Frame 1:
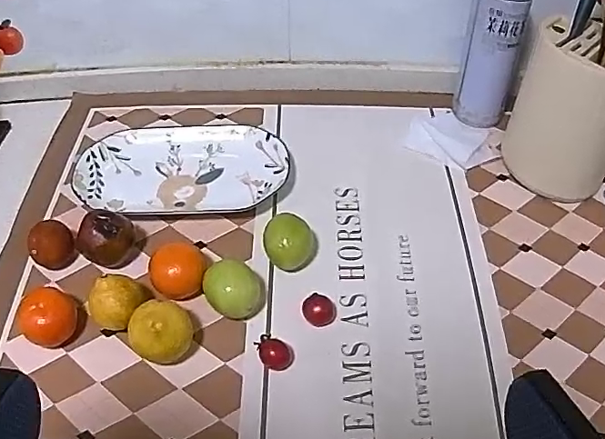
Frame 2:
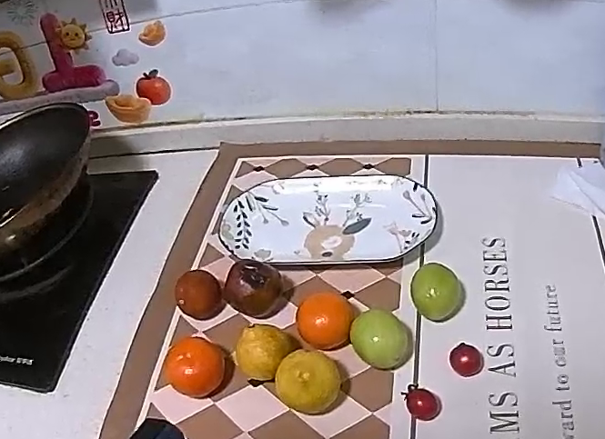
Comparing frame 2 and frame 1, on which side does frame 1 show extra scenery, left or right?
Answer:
right
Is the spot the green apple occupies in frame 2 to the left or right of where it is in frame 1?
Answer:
right
